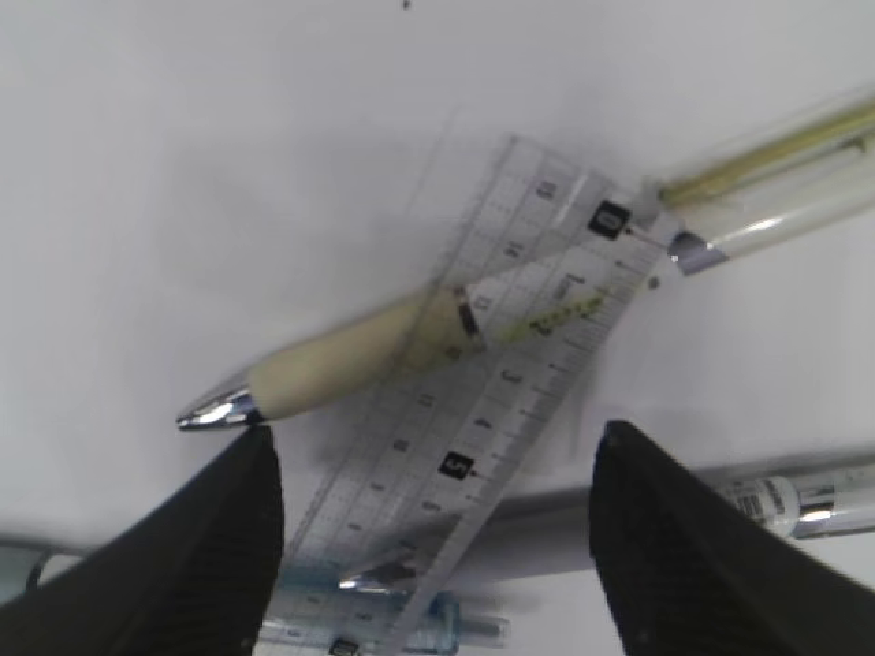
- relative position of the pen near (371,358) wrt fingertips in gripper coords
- 1.0 cm left / 1.9 cm up / 0.2 cm back
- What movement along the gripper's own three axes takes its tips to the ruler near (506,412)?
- 1.2 cm right / 1.0 cm up / 0.5 cm back
